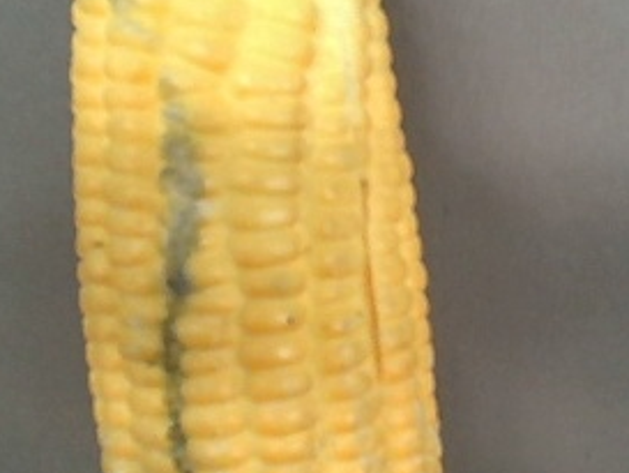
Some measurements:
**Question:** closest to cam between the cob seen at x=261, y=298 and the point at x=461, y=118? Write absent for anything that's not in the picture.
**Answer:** The cob seen at x=261, y=298

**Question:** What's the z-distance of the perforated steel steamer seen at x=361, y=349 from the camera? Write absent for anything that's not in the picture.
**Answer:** absent

